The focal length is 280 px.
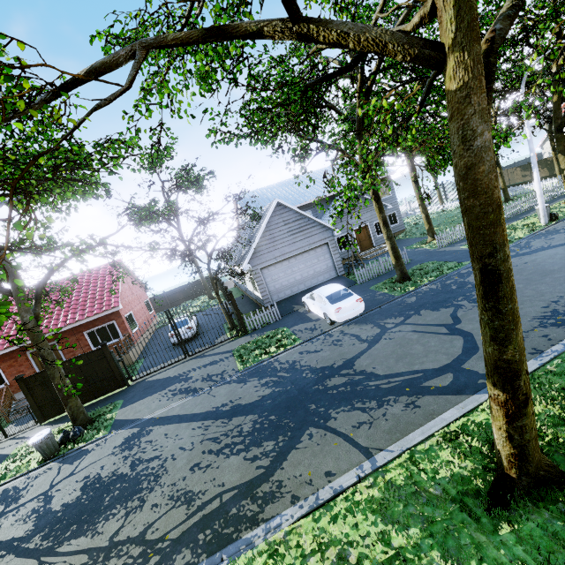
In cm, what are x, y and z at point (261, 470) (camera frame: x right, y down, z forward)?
(-48, 433, 652)

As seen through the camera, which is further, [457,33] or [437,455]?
[437,455]

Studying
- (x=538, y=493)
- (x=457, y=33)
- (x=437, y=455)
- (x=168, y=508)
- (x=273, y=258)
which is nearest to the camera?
(x=457, y=33)

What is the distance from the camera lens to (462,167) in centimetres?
343

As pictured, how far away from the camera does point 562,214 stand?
17500mm

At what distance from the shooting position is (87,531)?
6582mm

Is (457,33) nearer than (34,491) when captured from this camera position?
Yes

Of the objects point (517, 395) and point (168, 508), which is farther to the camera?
point (168, 508)

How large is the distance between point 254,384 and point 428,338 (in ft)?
20.6

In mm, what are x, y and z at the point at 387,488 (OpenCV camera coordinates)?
(1892, 3728, 5109)

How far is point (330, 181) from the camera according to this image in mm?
8531

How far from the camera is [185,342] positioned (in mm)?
18422

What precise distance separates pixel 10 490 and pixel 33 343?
4897mm

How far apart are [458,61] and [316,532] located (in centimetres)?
712

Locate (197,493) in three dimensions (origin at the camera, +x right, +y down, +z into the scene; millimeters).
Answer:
(-1964, 4874, 6512)

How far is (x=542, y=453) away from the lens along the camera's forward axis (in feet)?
15.4

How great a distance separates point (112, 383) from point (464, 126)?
669 inches

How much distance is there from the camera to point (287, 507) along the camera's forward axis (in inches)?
215

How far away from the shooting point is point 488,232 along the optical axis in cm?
349

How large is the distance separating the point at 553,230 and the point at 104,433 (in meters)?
23.5

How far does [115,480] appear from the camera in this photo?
797cm

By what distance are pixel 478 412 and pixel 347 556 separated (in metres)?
3.87

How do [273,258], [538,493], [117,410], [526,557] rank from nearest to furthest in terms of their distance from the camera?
[526,557] < [538,493] < [117,410] < [273,258]
